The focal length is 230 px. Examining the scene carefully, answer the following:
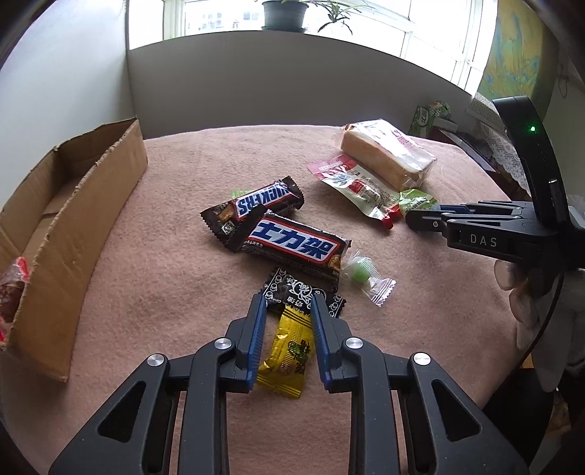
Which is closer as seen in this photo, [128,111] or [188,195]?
[188,195]

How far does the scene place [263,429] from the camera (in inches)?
3.37

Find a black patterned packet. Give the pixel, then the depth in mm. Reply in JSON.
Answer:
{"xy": [296, 292], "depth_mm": 133}

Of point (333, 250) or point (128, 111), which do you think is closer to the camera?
point (333, 250)

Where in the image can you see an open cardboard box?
(73, 205)

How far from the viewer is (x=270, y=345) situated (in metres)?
0.118

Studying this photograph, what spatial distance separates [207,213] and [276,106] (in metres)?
0.675

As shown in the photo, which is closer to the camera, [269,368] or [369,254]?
[269,368]

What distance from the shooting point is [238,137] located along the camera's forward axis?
282 millimetres

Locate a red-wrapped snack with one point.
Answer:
(13,289)

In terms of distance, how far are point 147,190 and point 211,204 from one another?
0.268 ft

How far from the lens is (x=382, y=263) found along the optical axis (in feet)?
0.537

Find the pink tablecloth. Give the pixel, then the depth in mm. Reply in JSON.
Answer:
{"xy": [165, 285], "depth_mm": 133}

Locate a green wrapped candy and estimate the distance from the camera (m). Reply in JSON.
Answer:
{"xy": [360, 272], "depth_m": 0.146}

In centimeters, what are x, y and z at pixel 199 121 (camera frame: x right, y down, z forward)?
(-30.1, -40.9, 64.1)

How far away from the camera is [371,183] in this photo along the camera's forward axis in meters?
0.224

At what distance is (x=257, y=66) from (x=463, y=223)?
728 mm

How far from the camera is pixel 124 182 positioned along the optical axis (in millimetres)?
173

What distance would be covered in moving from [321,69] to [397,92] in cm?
35.4

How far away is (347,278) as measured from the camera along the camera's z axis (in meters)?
0.153

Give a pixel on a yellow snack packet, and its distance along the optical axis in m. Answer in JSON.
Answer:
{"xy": [289, 351], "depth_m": 0.109}

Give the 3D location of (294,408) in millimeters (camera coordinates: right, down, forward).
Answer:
(3, 88, 95)

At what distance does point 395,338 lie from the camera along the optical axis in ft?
0.409
